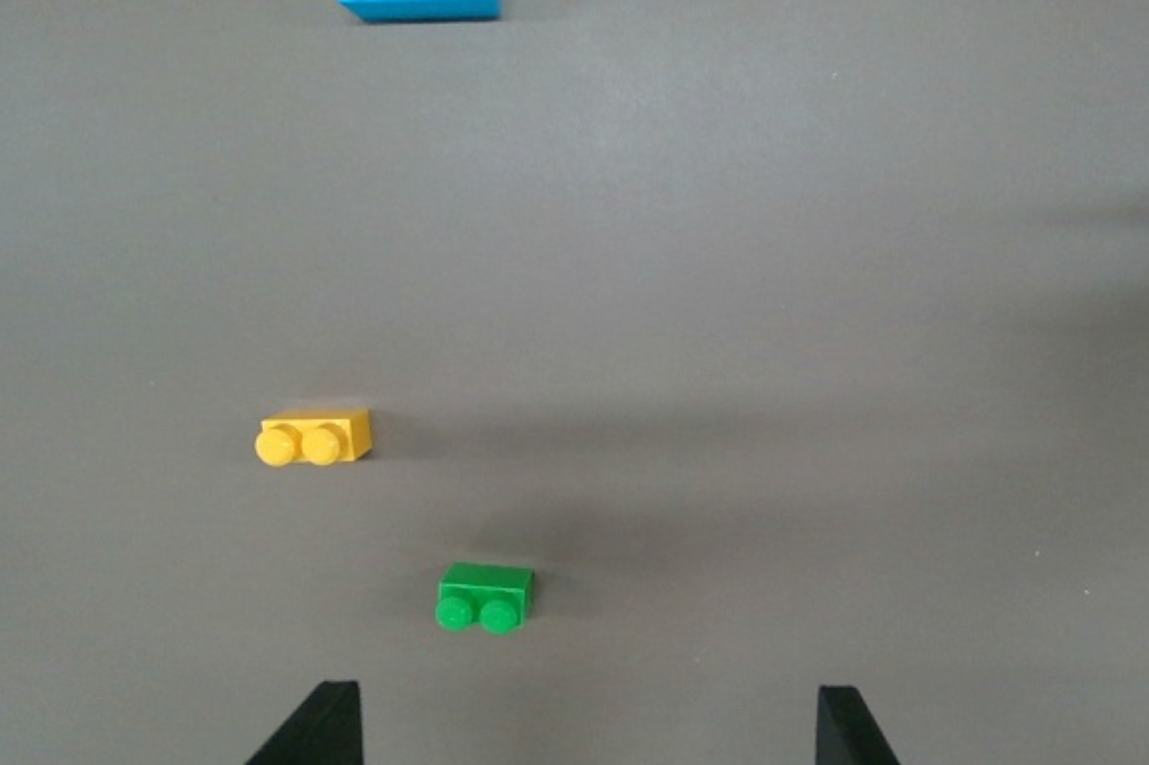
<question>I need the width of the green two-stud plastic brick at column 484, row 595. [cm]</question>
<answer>Close to 6.7 cm.</answer>
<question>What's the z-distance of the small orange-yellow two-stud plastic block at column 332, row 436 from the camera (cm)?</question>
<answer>52.2 cm, roughly.</answer>
